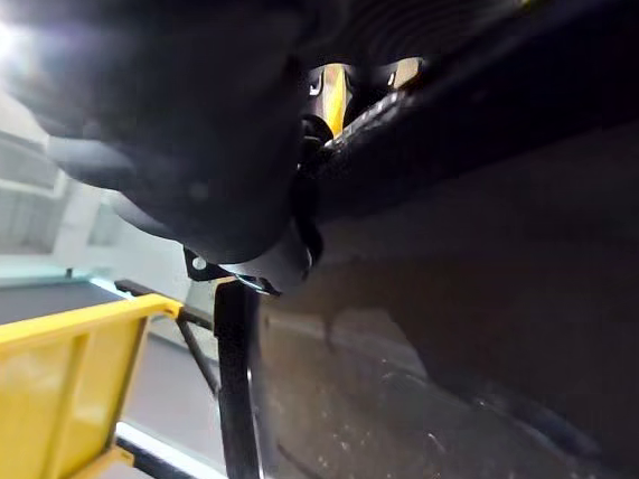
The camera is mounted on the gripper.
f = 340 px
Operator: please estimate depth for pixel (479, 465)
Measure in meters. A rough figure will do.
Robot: about 0.09 meters
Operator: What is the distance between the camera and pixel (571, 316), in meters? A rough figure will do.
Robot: about 0.08 meters
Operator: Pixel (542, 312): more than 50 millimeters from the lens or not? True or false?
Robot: true
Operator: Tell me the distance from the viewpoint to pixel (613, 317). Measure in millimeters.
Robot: about 69 millimeters
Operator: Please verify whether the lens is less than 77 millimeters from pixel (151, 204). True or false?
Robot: true
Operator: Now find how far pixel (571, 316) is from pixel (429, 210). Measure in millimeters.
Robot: about 38 millimeters
